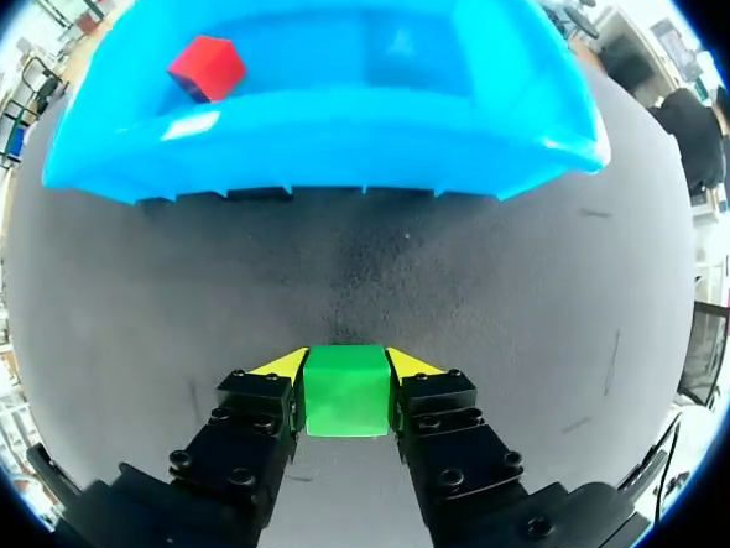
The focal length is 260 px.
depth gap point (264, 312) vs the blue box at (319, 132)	5.9 centimetres
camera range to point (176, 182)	8.9 centimetres
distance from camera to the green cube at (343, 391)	8.5 centimetres
